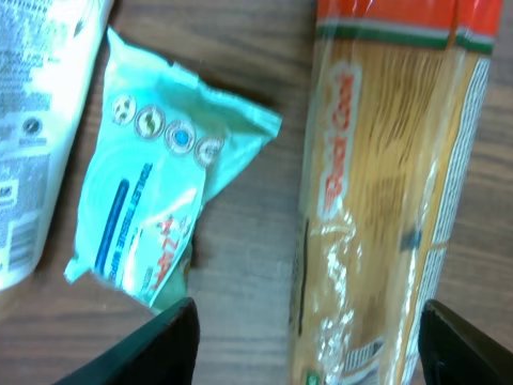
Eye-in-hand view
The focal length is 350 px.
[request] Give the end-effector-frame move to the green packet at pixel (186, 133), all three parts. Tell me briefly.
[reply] Looks like 5.1 centimeters left, 3.3 centimeters up and 6.8 centimeters forward.
